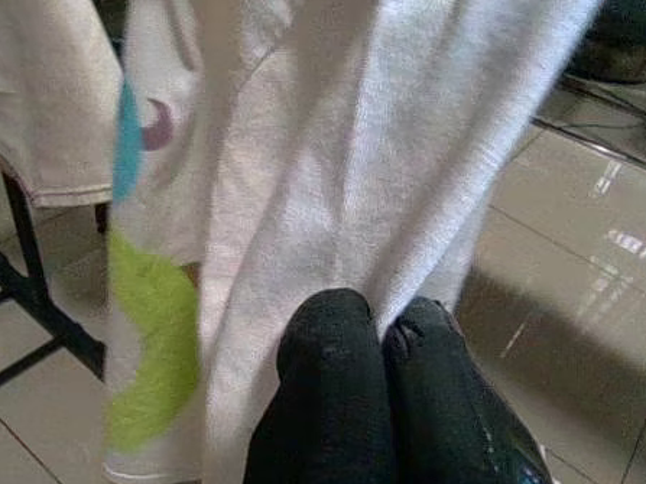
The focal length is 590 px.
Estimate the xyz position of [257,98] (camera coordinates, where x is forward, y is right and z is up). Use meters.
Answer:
(0.137, -0.015, 0.033)

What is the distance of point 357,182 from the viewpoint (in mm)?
95

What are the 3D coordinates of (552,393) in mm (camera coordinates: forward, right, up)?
(988, 395, -262)

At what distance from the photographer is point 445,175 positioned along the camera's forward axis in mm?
88

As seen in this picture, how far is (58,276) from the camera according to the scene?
3.333 ft

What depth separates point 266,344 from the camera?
115 mm

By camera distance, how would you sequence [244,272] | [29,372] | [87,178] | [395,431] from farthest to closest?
[29,372] > [87,178] > [244,272] > [395,431]

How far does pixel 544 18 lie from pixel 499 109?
1.3cm

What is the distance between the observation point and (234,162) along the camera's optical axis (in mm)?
145

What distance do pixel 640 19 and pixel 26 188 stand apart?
1.900ft

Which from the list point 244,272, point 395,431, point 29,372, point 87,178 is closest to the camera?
point 395,431

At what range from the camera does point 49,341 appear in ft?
3.027

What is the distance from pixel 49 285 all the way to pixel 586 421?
939mm

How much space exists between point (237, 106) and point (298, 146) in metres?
0.039

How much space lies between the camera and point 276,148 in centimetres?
13.5

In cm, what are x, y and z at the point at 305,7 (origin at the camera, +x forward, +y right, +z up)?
(12.2, -0.4, 4.8)

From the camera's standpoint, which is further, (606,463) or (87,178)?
(606,463)

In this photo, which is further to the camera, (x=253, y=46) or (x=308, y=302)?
(x=253, y=46)

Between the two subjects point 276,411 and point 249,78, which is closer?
point 276,411

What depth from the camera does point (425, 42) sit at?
0.292ft

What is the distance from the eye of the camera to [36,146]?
1.881ft

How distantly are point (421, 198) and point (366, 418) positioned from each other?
0.040 meters

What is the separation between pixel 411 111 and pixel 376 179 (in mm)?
12
